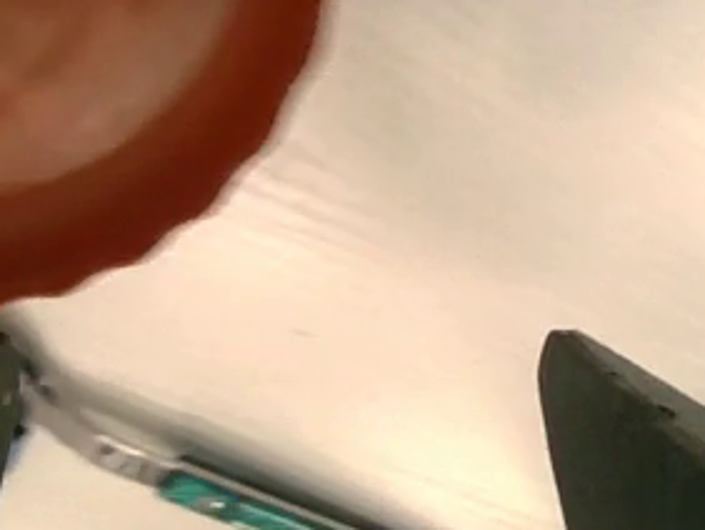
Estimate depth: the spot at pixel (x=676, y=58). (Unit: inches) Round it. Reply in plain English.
Measured from the camera, the spot at pixel (x=676, y=58) is 7 inches away.
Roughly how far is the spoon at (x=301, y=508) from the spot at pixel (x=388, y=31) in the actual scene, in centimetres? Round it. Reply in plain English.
The spot at pixel (x=388, y=31) lies at a distance from the spoon at (x=301, y=508) of about 14 centimetres.
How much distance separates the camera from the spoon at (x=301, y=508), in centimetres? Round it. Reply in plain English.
The spoon at (x=301, y=508) appears at a camera distance of 26 centimetres.
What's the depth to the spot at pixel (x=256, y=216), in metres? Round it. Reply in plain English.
Relative to the camera, the spot at pixel (x=256, y=216) sits at a depth of 0.20 metres.
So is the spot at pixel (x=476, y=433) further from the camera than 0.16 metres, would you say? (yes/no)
Yes.
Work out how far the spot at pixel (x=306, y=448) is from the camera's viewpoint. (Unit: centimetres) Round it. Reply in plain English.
The z-distance from the camera to the spot at pixel (x=306, y=448) is 25 centimetres.
